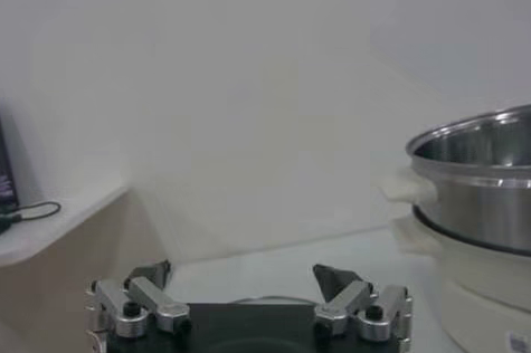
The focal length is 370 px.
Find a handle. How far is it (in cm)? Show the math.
Pixel: (404, 187)
Opposite edges: (379, 185), (434, 185)
Size in the image = 434 - 379 = 55 px
Actual size ≈ 5.4 cm
Depth = focal length × actual size / size in the image = 370 × 5.4 / 55 = 36.3 cm
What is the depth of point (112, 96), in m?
0.764
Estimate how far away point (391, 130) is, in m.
0.686
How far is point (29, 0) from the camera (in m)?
0.751
